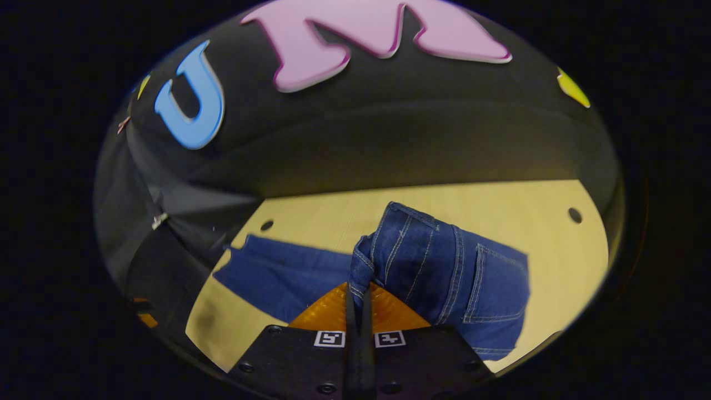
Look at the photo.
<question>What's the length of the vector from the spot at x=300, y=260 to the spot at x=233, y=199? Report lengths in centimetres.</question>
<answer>41 cm.</answer>
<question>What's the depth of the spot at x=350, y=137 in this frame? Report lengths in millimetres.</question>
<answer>304 mm.</answer>
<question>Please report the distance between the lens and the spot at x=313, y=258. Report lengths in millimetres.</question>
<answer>319 mm.</answer>
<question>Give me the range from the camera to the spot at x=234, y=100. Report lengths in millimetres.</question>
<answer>227 mm.</answer>
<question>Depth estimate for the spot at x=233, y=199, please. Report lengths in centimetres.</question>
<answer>52 cm.</answer>
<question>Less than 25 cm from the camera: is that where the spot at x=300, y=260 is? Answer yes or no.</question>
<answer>No.</answer>
